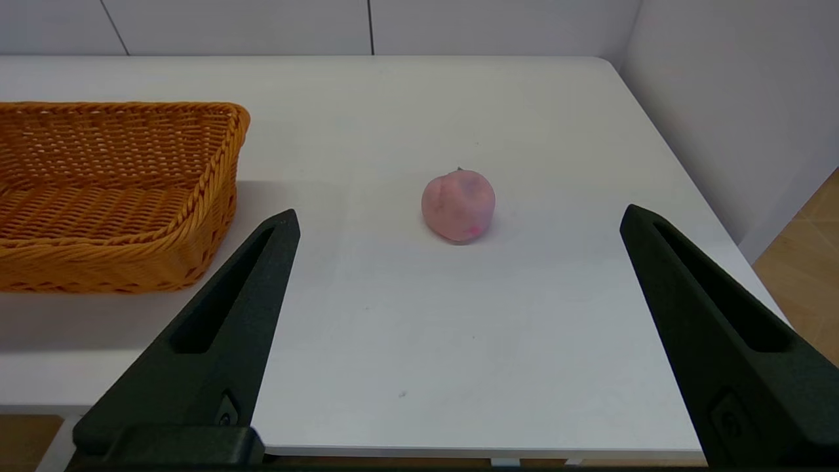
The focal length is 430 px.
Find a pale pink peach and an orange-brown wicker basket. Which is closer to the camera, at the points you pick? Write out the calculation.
Pale pink peach: pixel (457, 204), depth ≈ 36.4 cm
Orange-brown wicker basket: pixel (109, 190), depth ≈ 44.3 cm
Compare the depths: 36.4 < 44.3
Closer: pale pink peach
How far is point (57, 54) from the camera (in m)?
0.73
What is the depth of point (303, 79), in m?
0.65
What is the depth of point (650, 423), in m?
0.27
